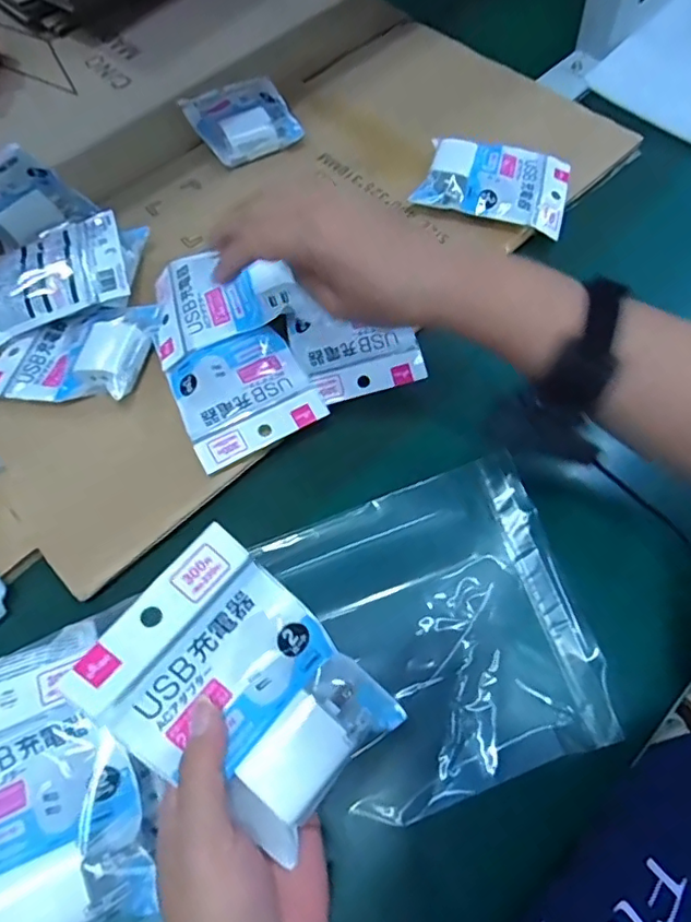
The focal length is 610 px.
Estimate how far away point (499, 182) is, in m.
0.54
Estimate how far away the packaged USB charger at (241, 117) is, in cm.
60.4
